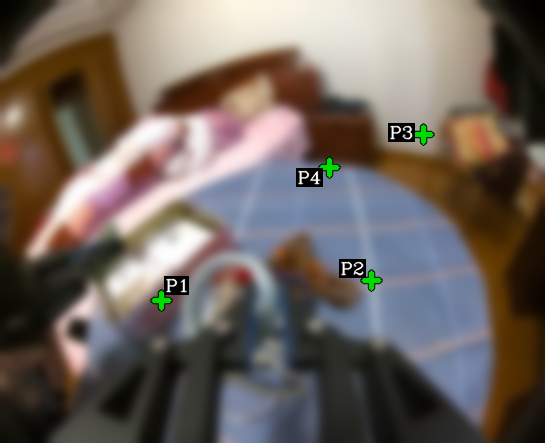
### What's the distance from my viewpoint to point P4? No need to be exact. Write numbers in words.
forty centimetres

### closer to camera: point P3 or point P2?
point P2

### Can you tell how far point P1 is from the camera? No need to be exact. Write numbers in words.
twenty-one centimetres

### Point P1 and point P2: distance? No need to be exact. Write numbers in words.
twenty-four centimetres

